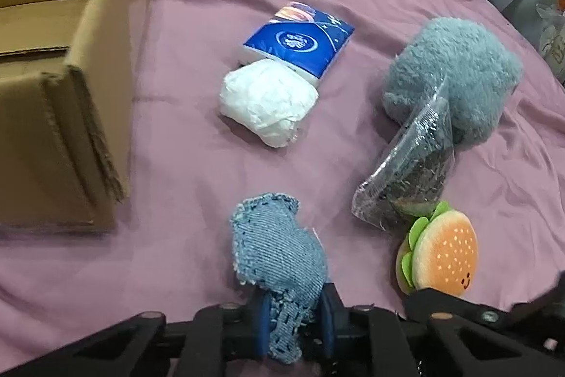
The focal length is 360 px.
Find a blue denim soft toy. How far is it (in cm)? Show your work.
Pixel: (276, 252)
Endpoints: (257, 196), (300, 327)
Size in pixels = sqrt((300 - 257)**2 + (327 - 196)**2) = 138 px
Actual size ~ 5.1 cm
Depth = focal length * actual size / size in pixels = 360 * 5.1 / 138 = 13.3 cm
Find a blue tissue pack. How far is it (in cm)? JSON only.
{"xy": [298, 42], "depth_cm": 19.8}
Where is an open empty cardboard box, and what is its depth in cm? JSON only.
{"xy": [10, 42], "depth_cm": 16.1}
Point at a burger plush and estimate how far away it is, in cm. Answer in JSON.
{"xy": [444, 252], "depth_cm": 17.3}
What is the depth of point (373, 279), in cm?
18.1
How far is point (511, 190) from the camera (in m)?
0.250
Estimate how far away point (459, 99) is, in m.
0.168
